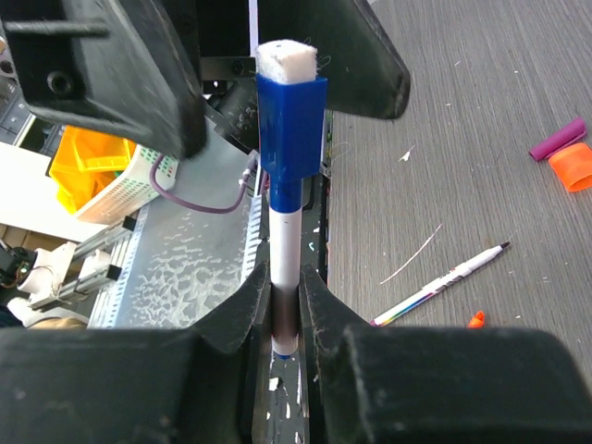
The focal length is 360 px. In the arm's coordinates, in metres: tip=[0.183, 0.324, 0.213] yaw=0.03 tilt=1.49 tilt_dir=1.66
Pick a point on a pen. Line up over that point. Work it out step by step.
Pen: pixel (467, 267)
Going straight down, the gripper lands at: (443, 364)
Error right in the image: about 0.039 m
Error up in the image: about 0.068 m
Image right, in the arm's axes = (cos(yaw), sin(yaw)) = (cos(0.03), sin(0.03)) = (1.000, 0.030)
Image up, in the arm's axes = (-sin(yaw), cos(yaw)) = (-0.030, 1.000)
Move = error right * image right + error up * image up = 0.039 * (1.000, 0.030) + 0.068 * (-0.030, 1.000) = (0.037, 0.069) m
Target = tip + move = (0.183, 0.324) + (0.037, 0.069) = (0.220, 0.393) m
Distance to move = sqrt(0.037^2 + 0.069^2) = 0.078 m
Lined up to begin with (within 0.02 m)? 0.078 >= 0.02, so no
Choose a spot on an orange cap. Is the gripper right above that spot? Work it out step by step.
Orange cap: pixel (570, 162)
Going straight down, the gripper lands at: (443, 364)
Error right in the image: about 0.132 m
Error up in the image: about 0.122 m
Image right, in the arm's axes = (cos(yaw), sin(yaw)) = (cos(0.03), sin(0.03)) = (1.000, 0.030)
Image up, in the arm's axes = (-sin(yaw), cos(yaw)) = (-0.030, 1.000)
Move = error right * image right + error up * image up = 0.132 * (1.000, 0.030) + 0.122 * (-0.030, 1.000) = (0.128, 0.126) m
Target = tip + move = (0.183, 0.324) + (0.128, 0.126) = (0.311, 0.450) m
Distance to move = sqrt(0.128^2 + 0.126^2) = 0.180 m
Lined up (within 0.02 m)? 0.180 >= 0.02, so no
